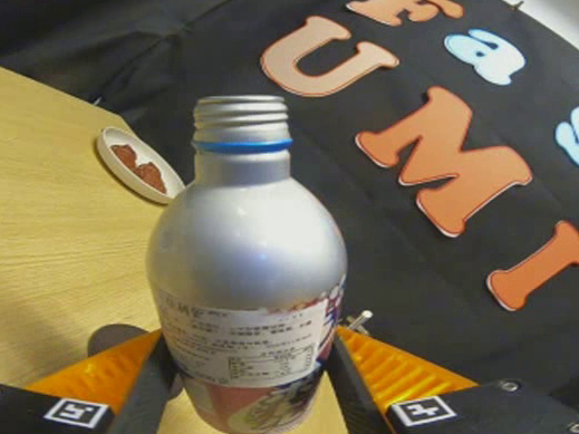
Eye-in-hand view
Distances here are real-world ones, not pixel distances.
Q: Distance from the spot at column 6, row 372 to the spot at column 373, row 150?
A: 33.0 inches.
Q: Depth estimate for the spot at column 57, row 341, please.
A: 7.5 inches.
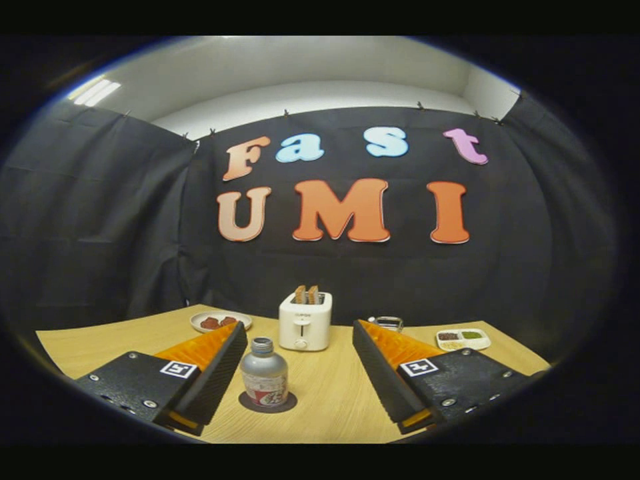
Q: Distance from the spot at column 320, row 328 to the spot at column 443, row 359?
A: 19.6 inches.
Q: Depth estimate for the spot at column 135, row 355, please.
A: 2.3 inches.
